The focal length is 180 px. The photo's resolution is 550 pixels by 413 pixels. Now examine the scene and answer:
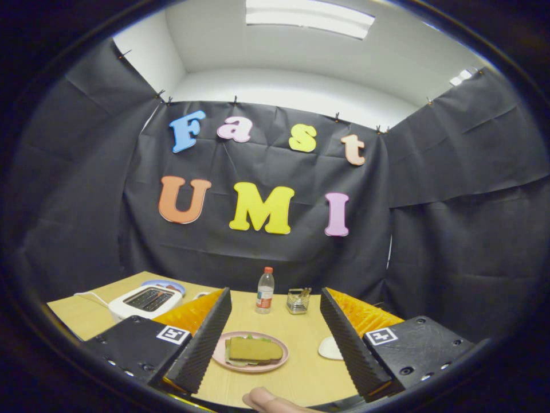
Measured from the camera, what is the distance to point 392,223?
3.586 feet

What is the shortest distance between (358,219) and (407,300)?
705mm

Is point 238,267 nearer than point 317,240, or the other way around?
point 238,267

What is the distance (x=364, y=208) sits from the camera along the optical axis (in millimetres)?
1145

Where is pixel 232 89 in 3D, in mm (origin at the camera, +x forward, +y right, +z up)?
(1423, -439, 1324)

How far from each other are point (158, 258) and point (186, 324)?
3.527ft

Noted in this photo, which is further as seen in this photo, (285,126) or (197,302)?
(285,126)

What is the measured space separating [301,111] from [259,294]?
139.6cm

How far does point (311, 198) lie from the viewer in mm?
1130

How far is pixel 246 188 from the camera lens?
3.554 ft

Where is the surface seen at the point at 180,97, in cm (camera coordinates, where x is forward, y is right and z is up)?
(124.7, -89.8, 116.9)

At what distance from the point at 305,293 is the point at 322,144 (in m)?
1.088

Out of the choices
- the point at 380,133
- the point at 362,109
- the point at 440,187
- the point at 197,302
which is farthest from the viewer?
the point at 362,109

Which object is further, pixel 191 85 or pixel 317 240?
pixel 191 85

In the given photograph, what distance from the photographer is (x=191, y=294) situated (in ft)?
2.298

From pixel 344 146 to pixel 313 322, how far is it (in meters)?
1.271

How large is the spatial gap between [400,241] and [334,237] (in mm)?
461

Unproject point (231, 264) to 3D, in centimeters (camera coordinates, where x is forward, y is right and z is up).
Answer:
(98.2, -25.2, -37.7)

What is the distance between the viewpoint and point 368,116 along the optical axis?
1.351 m

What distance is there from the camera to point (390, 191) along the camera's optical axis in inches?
45.63

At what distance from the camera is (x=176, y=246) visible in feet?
3.087

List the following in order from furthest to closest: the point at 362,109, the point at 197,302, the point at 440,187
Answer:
1. the point at 362,109
2. the point at 440,187
3. the point at 197,302

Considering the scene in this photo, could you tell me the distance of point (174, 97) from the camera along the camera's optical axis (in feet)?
4.011
